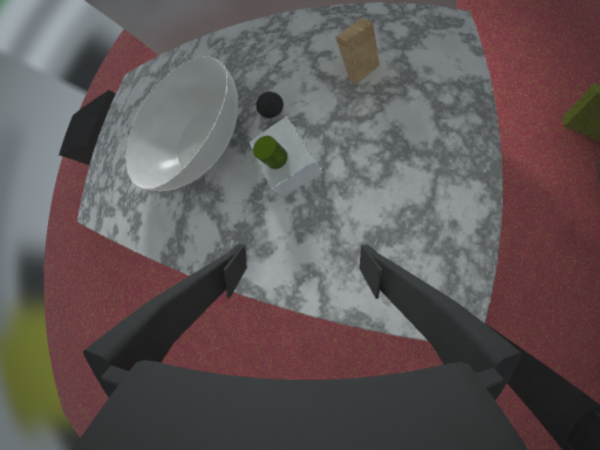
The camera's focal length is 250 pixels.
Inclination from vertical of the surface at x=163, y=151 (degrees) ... 45
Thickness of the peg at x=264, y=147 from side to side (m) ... 0.028
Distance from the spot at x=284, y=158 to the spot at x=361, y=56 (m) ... 0.171
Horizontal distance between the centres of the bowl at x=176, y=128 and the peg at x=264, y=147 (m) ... 0.181
